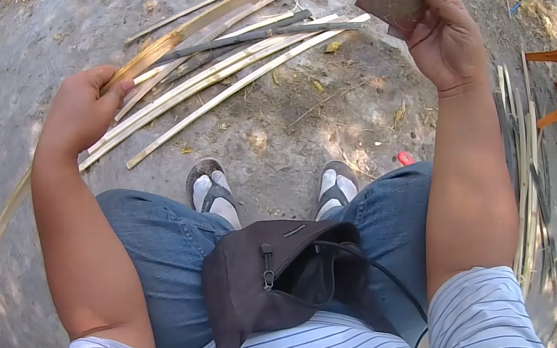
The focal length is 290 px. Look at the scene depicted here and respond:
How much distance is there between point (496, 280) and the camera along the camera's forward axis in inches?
8.42

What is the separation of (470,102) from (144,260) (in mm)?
399

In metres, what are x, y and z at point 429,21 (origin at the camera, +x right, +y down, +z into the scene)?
(0.166, -0.182, 0.260)

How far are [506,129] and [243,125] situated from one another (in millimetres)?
853

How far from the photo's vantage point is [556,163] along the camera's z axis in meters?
0.744

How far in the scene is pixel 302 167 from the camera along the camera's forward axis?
0.728 meters

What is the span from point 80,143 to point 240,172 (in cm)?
49.3

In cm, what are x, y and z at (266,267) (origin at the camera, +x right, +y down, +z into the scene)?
(-1.3, 9.6, 28.5)

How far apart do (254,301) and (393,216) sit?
0.665ft

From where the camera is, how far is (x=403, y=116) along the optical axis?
759 millimetres

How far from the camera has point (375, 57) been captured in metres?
0.791

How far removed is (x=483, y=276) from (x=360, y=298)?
157 millimetres

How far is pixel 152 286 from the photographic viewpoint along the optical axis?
295mm

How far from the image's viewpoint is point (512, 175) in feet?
2.427

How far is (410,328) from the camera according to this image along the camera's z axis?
0.330 m

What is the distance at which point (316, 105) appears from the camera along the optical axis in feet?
2.466

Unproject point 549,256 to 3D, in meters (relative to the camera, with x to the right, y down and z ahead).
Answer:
(1.066, 0.268, 0.713)
